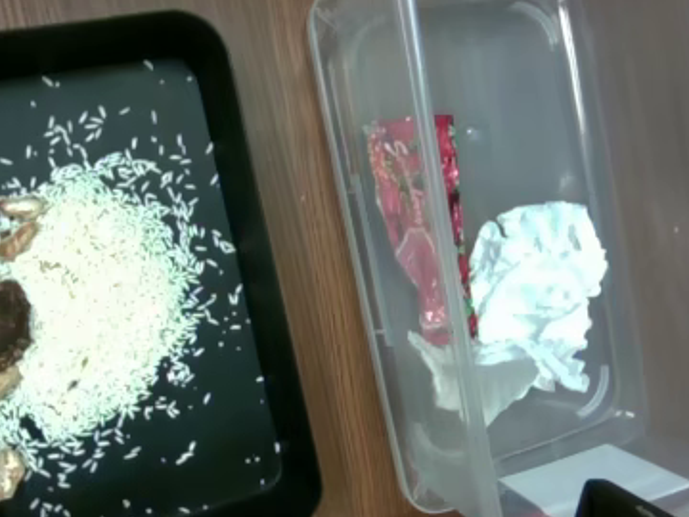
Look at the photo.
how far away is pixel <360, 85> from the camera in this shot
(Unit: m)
0.36 m
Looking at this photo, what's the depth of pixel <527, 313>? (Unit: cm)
38 cm
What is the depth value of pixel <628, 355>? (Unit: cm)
44 cm
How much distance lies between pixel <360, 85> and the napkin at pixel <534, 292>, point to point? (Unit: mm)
156 mm
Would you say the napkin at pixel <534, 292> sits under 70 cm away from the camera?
yes
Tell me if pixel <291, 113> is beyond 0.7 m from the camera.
no
